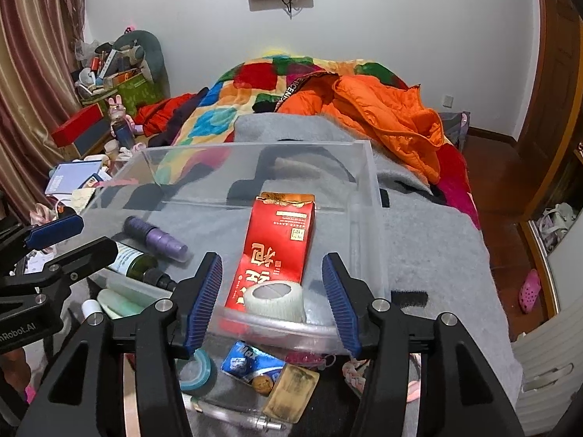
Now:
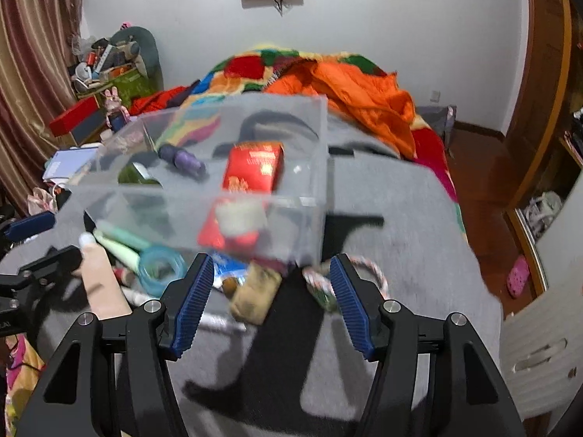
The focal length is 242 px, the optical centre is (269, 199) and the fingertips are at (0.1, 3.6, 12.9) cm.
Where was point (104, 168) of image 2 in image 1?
[105, 204]
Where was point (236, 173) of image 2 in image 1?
[261, 238]
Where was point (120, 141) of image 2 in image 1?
[123, 175]
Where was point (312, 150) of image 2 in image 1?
[347, 199]
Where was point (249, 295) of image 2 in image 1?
[285, 399]
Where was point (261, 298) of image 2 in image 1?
[297, 400]
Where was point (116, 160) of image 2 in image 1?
[118, 194]
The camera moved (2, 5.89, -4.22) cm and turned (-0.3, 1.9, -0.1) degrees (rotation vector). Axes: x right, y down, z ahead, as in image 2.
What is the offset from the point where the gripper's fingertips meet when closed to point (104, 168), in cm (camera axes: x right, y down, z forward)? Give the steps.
Match in image 1: (105, 204)
Lens distortion: too large to triangulate
Depth by eye ≈ 24.3 cm
Right of the camera ≈ -20.2 cm
Down from the camera ≈ -3.9 cm
Offset = (right, down, depth) - fingertips = (-20.2, -3.9, 24.3) - (0.1, 3.6, 12.9) = (-20.3, -7.5, 11.4) cm
Between the fingers? no
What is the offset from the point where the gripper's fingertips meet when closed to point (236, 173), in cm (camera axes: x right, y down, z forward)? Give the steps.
Match in image 1: (261, 238)
Lens distortion: small
With the camera's turn undone = (261, 238) rotated by (0.3, -1.9, 0.1) degrees = (253, 237)
Parallax in y = 237 - 173 = 64 px
Pixels from centre = 237 - 199 = 38 px
Depth = (focal length * move down - pixels from centre * move ahead) / parallax = (242 * 5.89 - 38 * (-4.22)) / 64 = (1425.38 - (-160.36)) / 64 = 1585.74 / 64 = 24.8 cm
Right of the camera = (x - centre x) * depth / focal length = (236 - 269) * 24.8 / 242 = -3.4 cm
Down from the camera = (y - centre y) * depth / focal length = (173 - 199) * 24.8 / 242 = -2.7 cm
Offset = (right, down, depth) - fingertips = (-3.4, -2.7, 24.8) - (0.1, 3.6, 12.9) = (-3.5, -6.3, 11.9) cm
Between the fingers? no
